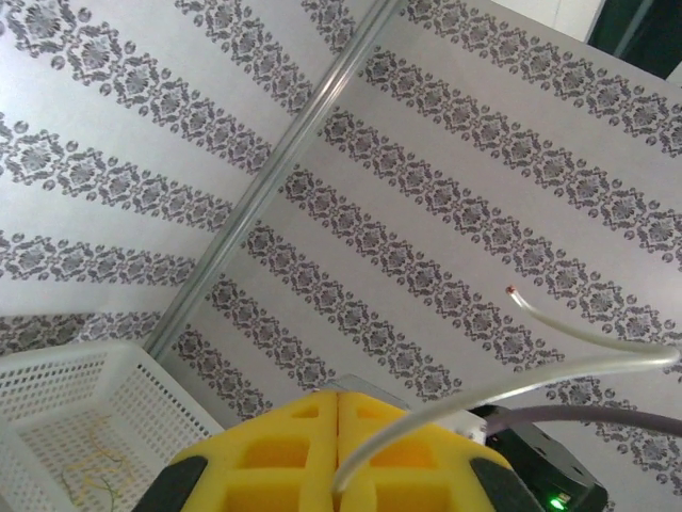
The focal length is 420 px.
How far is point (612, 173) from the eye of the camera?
0.64 metres

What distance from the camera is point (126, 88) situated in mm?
505

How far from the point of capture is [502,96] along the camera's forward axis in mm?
706

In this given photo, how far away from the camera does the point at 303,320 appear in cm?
80.0

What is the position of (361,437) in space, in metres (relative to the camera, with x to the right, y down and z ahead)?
(0.005, 0.030, 0.070)

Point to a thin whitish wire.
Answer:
(512, 382)

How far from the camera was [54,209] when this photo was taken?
527mm

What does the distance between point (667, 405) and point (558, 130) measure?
17.51 inches

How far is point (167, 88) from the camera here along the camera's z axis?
1.800 ft

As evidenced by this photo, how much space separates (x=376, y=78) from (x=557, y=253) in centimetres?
44.6

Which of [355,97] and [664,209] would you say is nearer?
[664,209]

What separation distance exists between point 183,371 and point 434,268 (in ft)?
1.82

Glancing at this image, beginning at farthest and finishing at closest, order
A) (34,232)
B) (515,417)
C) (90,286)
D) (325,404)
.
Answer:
1. (90,286)
2. (34,232)
3. (515,417)
4. (325,404)

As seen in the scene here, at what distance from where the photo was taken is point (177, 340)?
88.7 centimetres

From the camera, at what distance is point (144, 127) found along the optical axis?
0.56 metres

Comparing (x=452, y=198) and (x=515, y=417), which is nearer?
(x=515, y=417)

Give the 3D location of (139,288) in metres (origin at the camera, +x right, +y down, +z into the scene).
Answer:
(-0.352, 0.052, 0.753)

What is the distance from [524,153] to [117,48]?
1.986 ft
